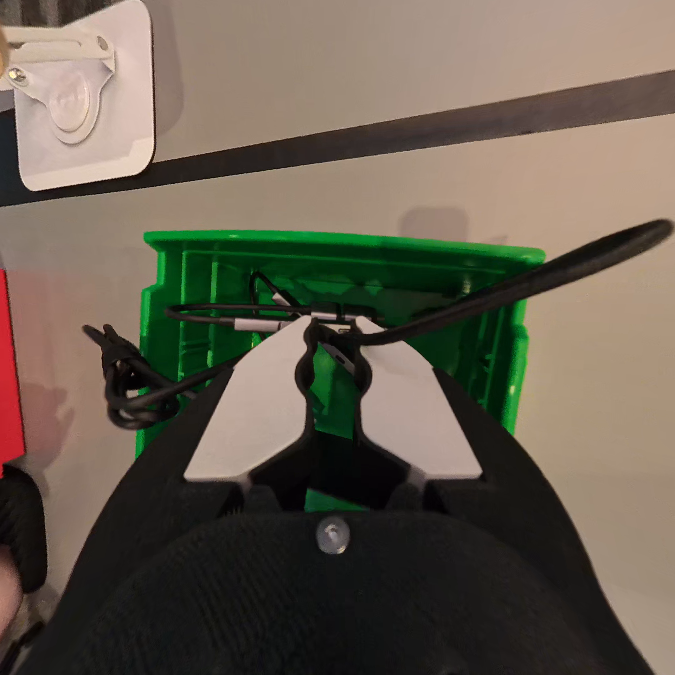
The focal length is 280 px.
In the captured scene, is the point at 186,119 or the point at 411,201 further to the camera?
the point at 186,119

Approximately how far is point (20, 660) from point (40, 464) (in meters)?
2.500

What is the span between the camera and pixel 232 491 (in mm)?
62

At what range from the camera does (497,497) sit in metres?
0.060

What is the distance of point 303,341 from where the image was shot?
11.0 centimetres

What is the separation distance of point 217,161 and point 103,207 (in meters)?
0.164

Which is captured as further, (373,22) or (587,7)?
(373,22)

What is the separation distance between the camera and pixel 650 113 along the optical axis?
17.1cm

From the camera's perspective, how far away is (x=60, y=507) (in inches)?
15.53

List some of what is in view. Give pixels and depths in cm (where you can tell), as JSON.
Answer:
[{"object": "thick black usb-c cable", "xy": [547, 281]}, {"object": "green bin", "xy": [339, 244], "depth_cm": 14.0}]

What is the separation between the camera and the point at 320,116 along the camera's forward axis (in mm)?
236

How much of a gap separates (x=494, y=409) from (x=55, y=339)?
50.3 cm

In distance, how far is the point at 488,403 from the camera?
0.142 metres

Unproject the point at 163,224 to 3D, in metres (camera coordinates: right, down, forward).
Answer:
(-0.184, -0.119, 0.299)

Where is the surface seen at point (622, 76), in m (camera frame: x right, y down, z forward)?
(0.175, -0.161, 0.174)

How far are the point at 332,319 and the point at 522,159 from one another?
0.171m

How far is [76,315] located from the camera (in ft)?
1.160

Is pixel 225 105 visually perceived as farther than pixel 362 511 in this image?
Yes
